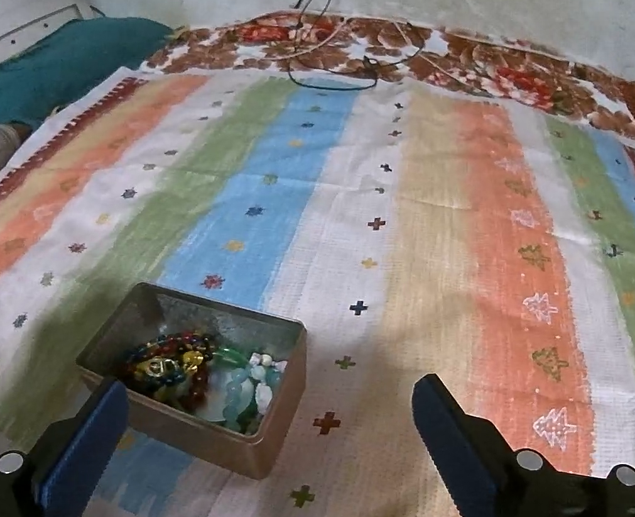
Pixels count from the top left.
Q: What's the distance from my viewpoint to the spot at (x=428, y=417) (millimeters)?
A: Maybe 103 millimeters.
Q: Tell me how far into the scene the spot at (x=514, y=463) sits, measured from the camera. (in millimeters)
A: 71 millimeters from the camera.
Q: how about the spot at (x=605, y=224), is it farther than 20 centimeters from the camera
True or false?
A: True
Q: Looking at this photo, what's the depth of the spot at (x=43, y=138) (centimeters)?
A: The depth is 63.4 centimeters.
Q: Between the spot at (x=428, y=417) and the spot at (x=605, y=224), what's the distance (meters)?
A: roughly 0.523 meters
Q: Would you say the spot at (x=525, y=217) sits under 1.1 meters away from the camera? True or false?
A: True
